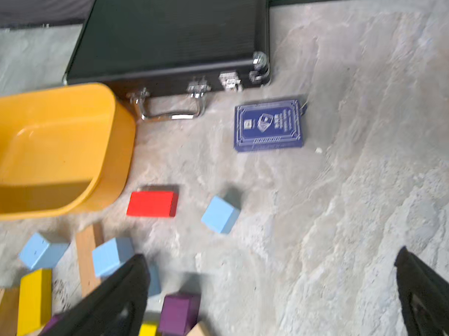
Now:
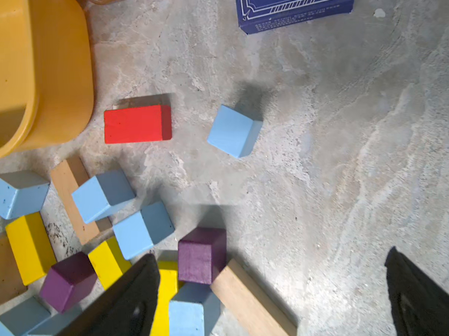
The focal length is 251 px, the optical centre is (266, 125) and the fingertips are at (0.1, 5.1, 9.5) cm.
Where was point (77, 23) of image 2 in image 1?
[130, 132]
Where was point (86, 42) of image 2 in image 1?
[131, 144]
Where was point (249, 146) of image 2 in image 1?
[228, 227]
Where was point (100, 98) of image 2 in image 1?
[129, 182]
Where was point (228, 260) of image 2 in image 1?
[198, 321]
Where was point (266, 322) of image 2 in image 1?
out of view
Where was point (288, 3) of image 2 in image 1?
[264, 138]
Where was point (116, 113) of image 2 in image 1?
[139, 194]
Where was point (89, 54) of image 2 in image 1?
[131, 151]
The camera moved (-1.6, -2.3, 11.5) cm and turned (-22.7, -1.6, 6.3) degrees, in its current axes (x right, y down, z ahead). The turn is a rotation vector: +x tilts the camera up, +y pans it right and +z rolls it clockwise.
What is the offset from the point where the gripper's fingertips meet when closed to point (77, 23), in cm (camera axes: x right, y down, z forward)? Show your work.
In image 1: (130, 132)
Lens distortion: small
With the camera's turn undone = (130, 132) rotated by (22.7, 1.6, -6.3) degrees = (127, 45)
Shift in x = 127 - 77 = 50 px
Pixels from centre = 127 - 266 = -139 px
Depth = (focal length × move right - pixels from centre × move ahead) / shift = (251 × (-1.6) - (-139) × 11.5) / 50 = (-401.6 - (-1598.5)) / 50 = 1196.9 / 50 = 23.9 cm
Right of the camera ≈ -18.1 cm
Down from the camera ≈ -9.1 cm
From the fingertips = (right, down, depth) - fingertips = (-18.1, -9.1, 23.9) - (0.1, 5.1, 9.5) = (-18.2, -14.2, 14.4) cm
Between the fingers? no
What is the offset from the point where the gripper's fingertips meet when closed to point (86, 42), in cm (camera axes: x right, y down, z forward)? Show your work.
In image 1: (131, 144)
Lens distortion: small
With the camera's turn undone = (131, 144) rotated by (22.7, 1.6, -6.3) degrees = (132, 58)
Shift in x = 132 - 86 = 46 px
Pixels from centre = 132 - 266 = -134 px
Depth = (focal length × move right - pixels from centre × move ahead) / shift = (251 × (-1.6) - (-134) × 11.5) / 46 = (-401.6 - (-1541)) / 46 = 1139.4 / 46 = 24.8 cm
Right of the camera ≈ -17.8 cm
Down from the camera ≈ -7.6 cm
From the fingertips = (right, down, depth) - fingertips = (-17.8, -7.6, 24.8) - (0.1, 5.1, 9.5) = (-17.9, -12.7, 15.3) cm
Between the fingers? no
